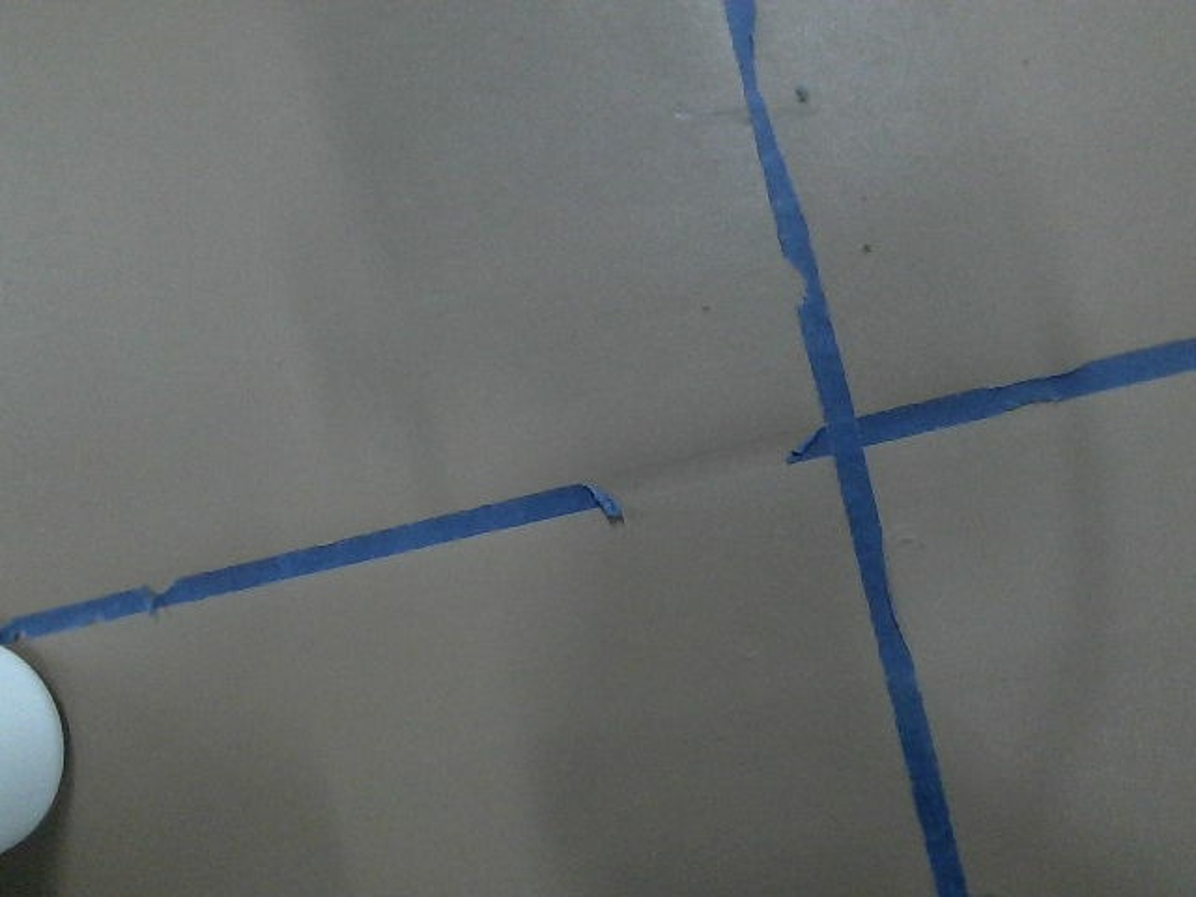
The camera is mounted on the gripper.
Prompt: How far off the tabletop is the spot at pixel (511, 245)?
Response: 0.0 cm.

